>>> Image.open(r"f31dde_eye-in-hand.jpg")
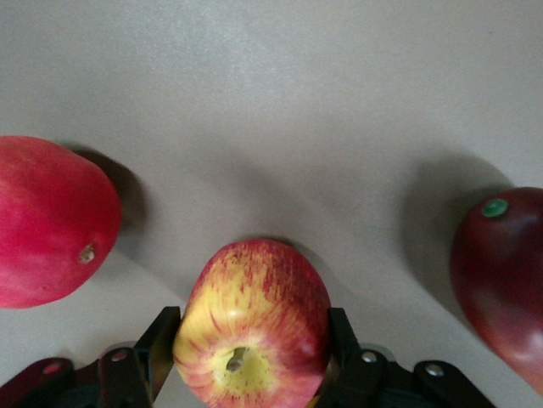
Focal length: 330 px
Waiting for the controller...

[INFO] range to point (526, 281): 12 cm
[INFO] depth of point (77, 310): 21 cm
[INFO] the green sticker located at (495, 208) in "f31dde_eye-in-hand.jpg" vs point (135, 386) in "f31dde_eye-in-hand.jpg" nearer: point (135, 386) in "f31dde_eye-in-hand.jpg"
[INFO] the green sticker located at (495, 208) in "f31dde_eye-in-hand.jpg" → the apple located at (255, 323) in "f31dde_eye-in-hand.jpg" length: 11 cm
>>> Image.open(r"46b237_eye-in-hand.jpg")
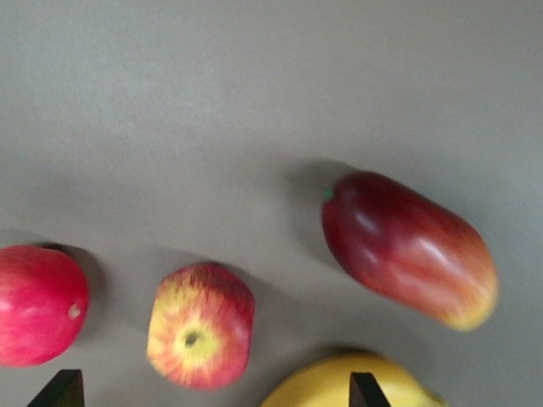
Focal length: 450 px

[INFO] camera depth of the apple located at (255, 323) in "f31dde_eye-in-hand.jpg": 12 cm
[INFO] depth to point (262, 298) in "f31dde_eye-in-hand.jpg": 13 cm
